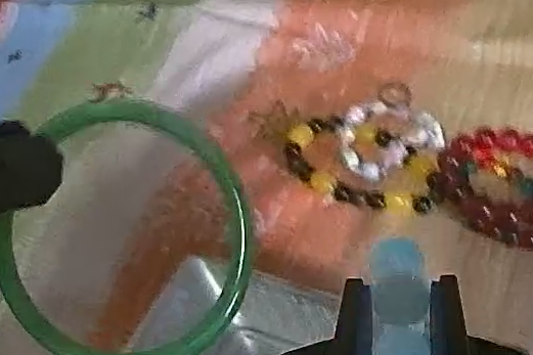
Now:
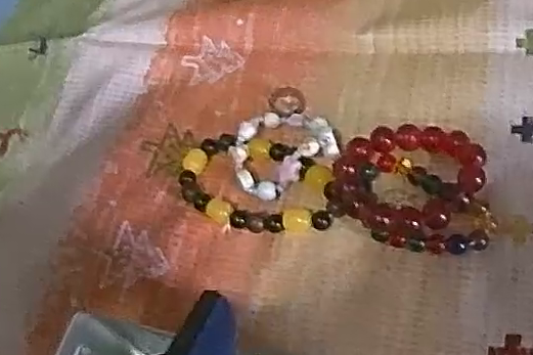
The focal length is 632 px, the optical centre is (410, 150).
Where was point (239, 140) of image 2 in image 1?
[348, 123]
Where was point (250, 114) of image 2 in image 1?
[358, 100]
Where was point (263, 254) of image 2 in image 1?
[362, 228]
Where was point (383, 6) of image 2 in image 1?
[491, 20]
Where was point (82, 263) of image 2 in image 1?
[178, 216]
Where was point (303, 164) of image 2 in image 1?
[408, 152]
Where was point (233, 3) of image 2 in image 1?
out of view
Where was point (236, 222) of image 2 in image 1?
[340, 195]
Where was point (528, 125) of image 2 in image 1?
out of view
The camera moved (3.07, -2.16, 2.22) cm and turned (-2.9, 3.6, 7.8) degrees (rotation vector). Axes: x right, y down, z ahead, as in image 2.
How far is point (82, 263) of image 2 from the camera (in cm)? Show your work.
Match in image 1: (178, 216)
Lens distortion: too large to triangulate
Depth by eye ~ 29.0 cm
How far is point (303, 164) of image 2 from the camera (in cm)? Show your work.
Match in image 1: (408, 152)
Lens distortion: small
Corrected for the turn = (408, 152) rotated by (2.9, -3.6, -7.8) degrees = (366, 123)
Disparity in x = 366 - 303 = 63 px
Pixels from centre = 366 - 410 = -44 px
Depth = (focal length * move right - pixels from centre * move ahead) / disparity = (632 * 3.07 - (-44) * 2.22) / 63 = (1940.24 - (-97.68)) / 63 = 2037.92 / 63 = 32.3 cm
